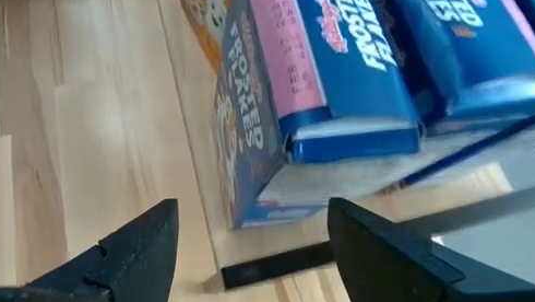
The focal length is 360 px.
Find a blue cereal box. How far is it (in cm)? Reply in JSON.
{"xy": [483, 80], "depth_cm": 9.6}
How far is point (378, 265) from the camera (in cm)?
7.7
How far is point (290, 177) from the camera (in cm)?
10.3
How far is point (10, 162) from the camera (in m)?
0.345
